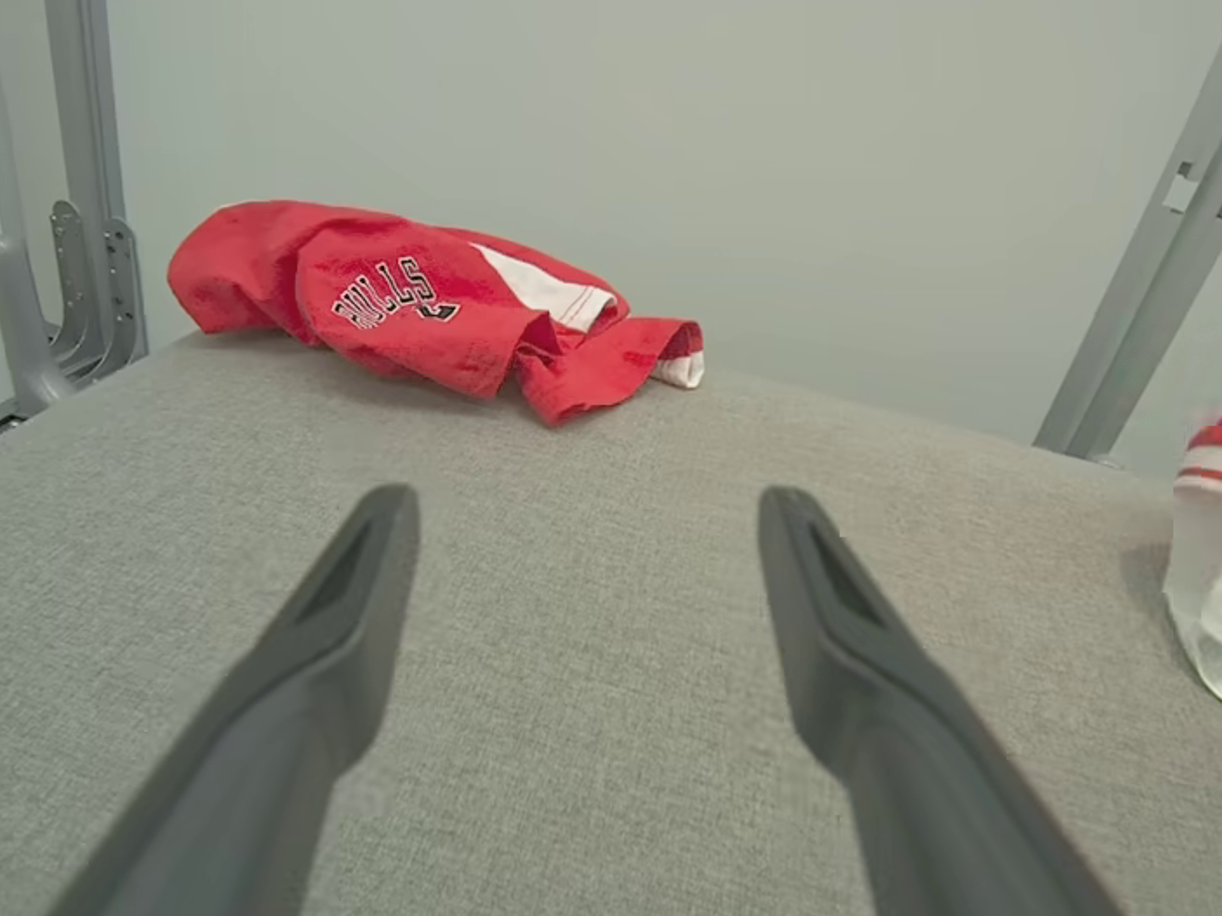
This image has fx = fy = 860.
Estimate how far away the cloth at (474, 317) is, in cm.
45.1
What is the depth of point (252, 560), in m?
0.292
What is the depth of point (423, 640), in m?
0.270
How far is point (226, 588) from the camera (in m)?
0.279
